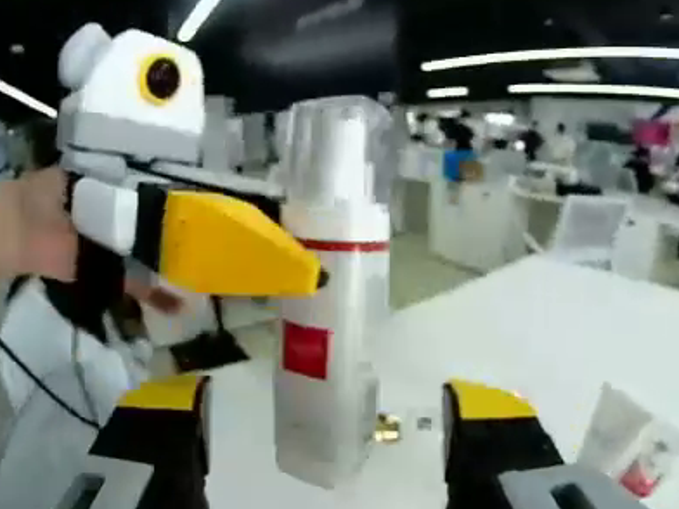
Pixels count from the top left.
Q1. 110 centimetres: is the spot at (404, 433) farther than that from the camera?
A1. no

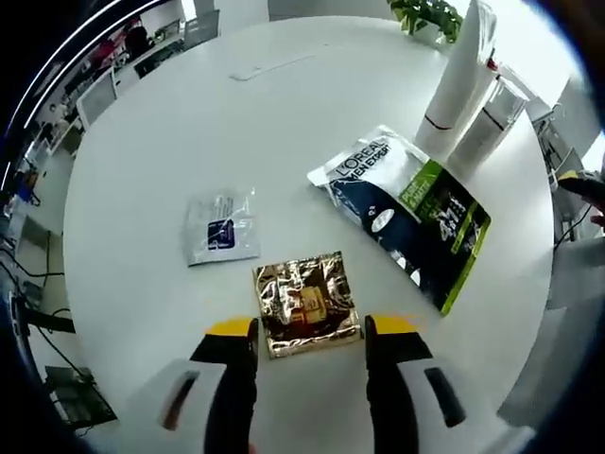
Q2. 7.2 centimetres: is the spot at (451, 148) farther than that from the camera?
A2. yes

